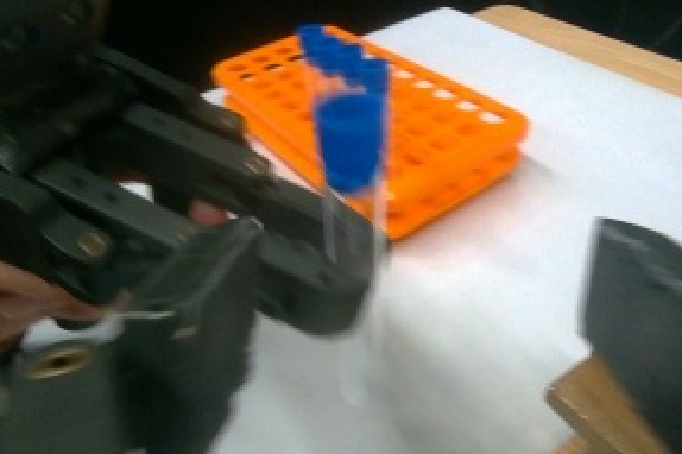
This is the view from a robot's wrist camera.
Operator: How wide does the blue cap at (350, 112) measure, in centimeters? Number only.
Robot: 1.3
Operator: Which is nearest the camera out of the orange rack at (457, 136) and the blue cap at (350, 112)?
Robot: blue cap
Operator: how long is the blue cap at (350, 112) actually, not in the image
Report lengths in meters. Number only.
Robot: 0.022
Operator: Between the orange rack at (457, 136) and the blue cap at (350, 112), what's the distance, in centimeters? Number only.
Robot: 22.5
